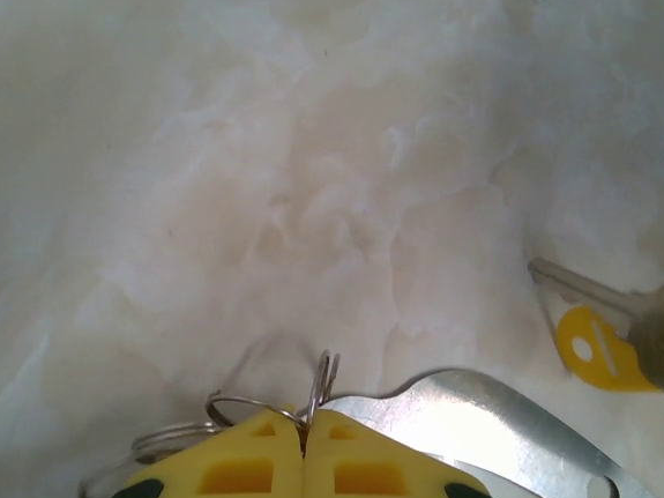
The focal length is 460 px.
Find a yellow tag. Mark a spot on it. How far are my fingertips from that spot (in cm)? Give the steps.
Where the fingertips would meet: pixel (304, 434), depth ≈ 9.4 cm
Yellow tag: pixel (612, 368), depth ≈ 11.4 cm
Forward = object depth - fingertip depth = 11.4 - 9.4 = 2.0 cm
Right of the fingertips ≈ 7.8 cm
Down from the fingertips ≈ -0.9 cm
Total distance = √(forward² + right² + down²) = √(2.0² + 7.8² + (-0.9)²) = 8.1 cm
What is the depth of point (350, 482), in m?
0.073
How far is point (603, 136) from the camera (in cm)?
14.2
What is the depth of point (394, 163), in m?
0.124
